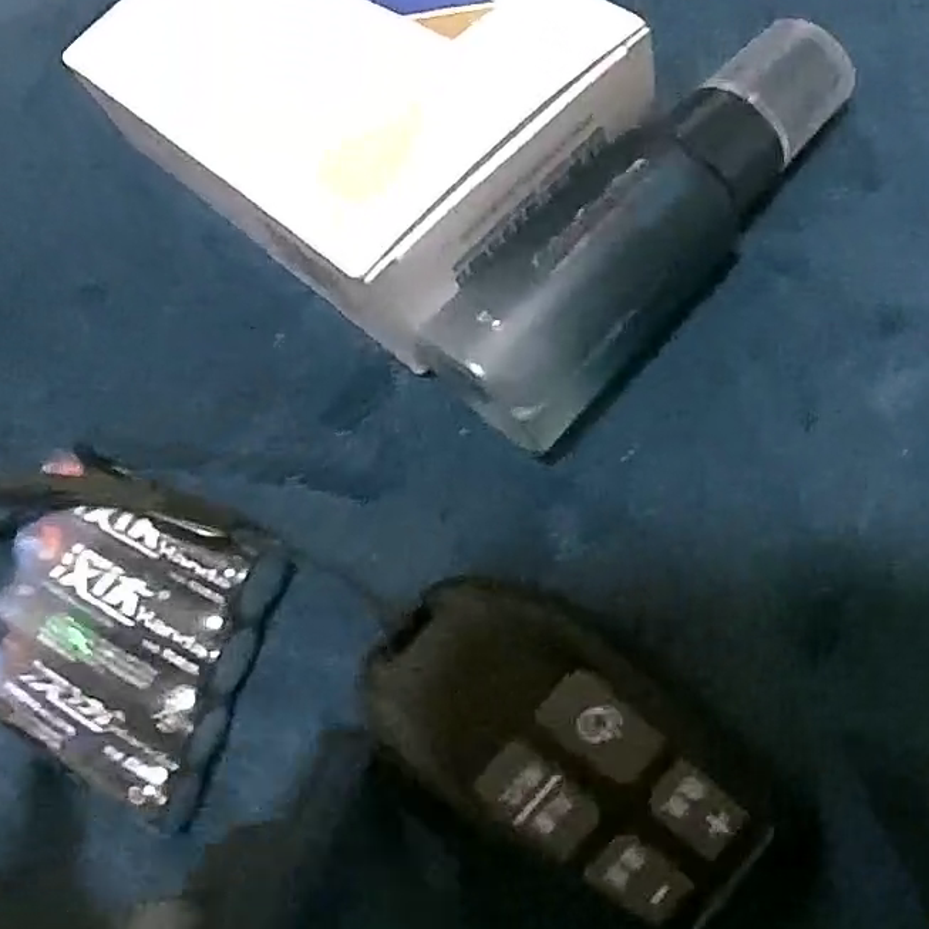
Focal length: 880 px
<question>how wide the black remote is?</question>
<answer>around 0.034m</answer>
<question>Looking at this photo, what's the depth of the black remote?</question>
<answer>around 0.111m</answer>
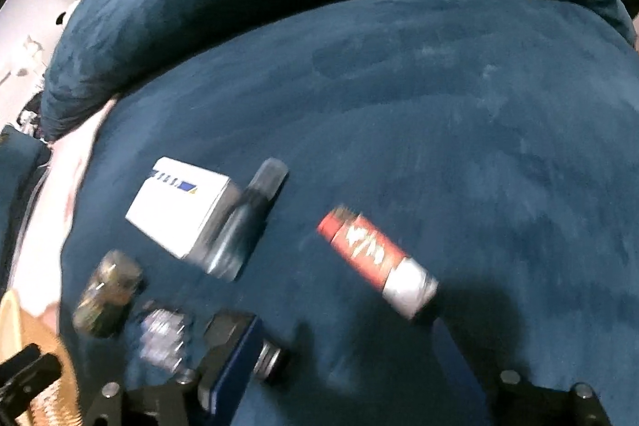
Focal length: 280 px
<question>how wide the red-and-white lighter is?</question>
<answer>around 0.026m</answer>
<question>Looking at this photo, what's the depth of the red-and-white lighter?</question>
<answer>around 0.151m</answer>
